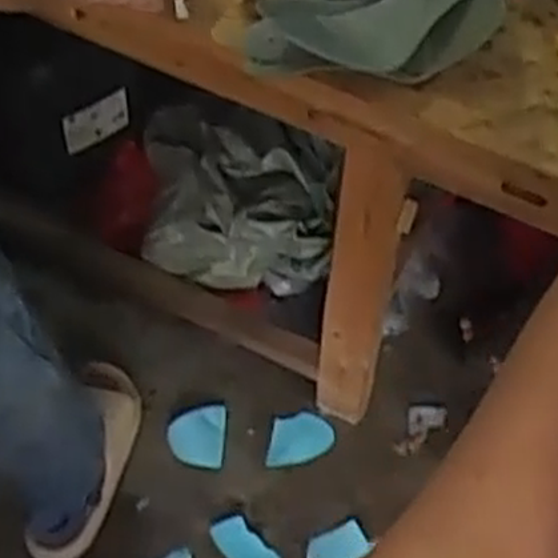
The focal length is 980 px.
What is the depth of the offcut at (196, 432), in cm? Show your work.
Opposite edges: (208, 403), (208, 469)
Actual size ≈ 9.5 cm
Apparent size = 469 - 403 = 66 px
Depth = focal length · actual size / apparent size = 980 · 9.5 / 66 = 141.1 cm
